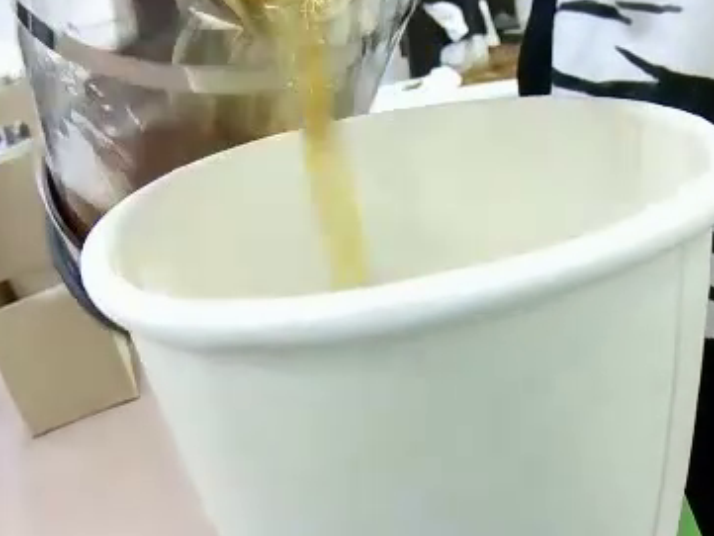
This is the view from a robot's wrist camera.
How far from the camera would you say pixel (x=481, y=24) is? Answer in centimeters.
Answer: About 436.6 centimeters.
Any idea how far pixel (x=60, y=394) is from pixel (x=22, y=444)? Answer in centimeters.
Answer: About 4.4 centimeters.
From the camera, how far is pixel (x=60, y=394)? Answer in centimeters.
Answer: About 45.0 centimeters.
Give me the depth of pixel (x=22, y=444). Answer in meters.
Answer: About 0.442 meters.
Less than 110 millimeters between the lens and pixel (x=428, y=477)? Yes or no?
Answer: Yes.
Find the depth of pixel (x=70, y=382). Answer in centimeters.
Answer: About 45.2 centimeters.
